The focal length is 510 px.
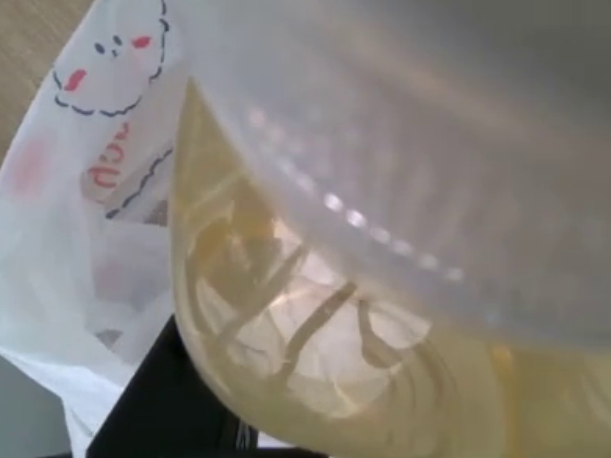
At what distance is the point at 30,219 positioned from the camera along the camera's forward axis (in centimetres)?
20.9

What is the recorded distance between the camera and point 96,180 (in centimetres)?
23.1

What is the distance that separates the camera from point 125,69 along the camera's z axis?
237 millimetres

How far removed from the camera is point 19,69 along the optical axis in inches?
13.42

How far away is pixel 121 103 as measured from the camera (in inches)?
9.34

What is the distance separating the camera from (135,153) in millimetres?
247

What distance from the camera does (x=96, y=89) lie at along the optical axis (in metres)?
0.23

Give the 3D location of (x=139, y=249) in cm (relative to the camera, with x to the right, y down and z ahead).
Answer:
(-7.4, 0.9, 24.0)

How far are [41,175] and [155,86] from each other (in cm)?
6.9

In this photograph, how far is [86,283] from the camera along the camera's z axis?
21.8 cm

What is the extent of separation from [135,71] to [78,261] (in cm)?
8.9

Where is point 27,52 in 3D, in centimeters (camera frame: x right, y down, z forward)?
(-17.7, -11.3, 34.6)

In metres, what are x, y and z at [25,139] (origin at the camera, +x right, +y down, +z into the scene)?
(-0.108, -0.035, 0.211)

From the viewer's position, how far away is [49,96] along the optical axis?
0.21 m

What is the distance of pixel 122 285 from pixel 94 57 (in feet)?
0.32
